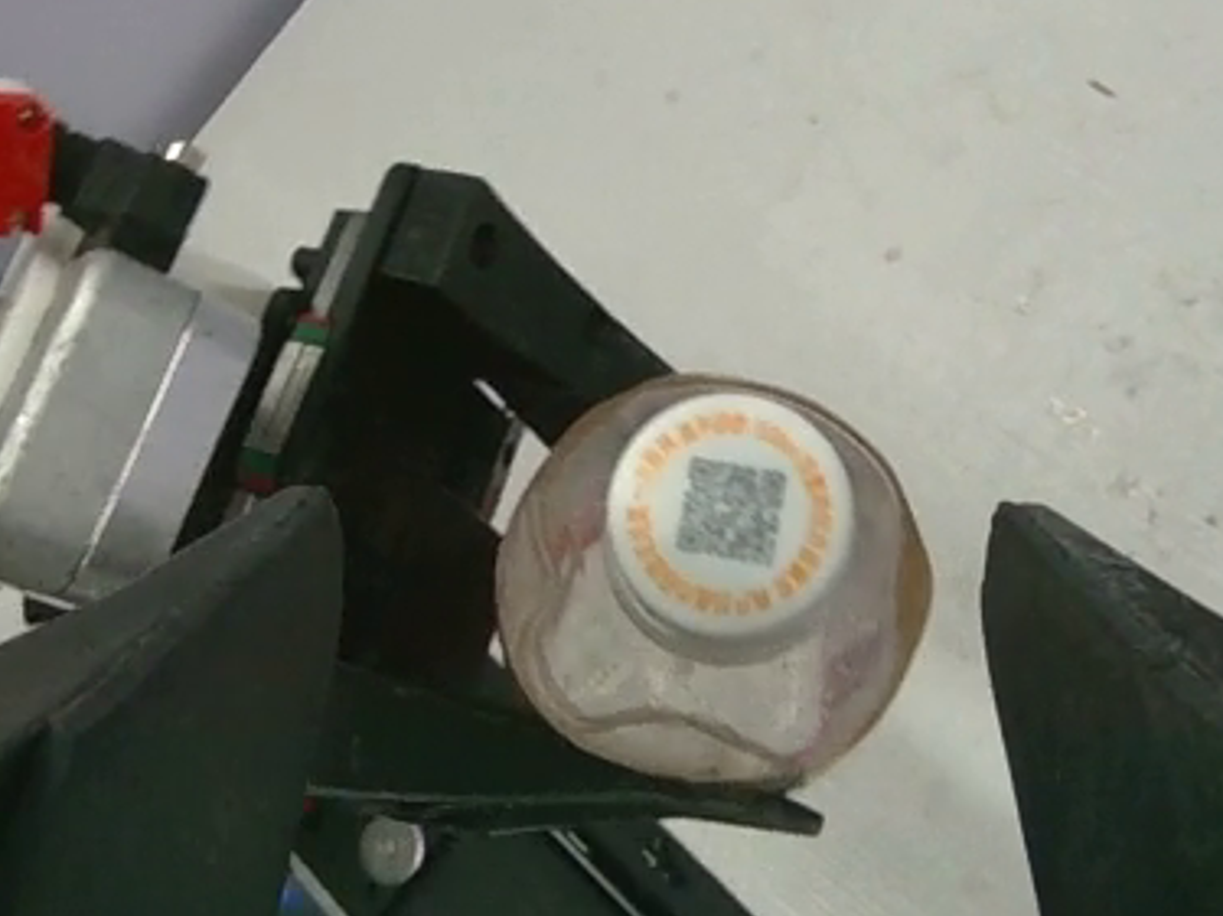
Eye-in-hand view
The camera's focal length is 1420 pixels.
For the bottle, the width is 59 mm.
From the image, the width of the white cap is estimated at 28 mm.
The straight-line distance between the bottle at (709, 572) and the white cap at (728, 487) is 10 mm.
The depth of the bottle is 165 mm.
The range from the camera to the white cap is 166 mm.
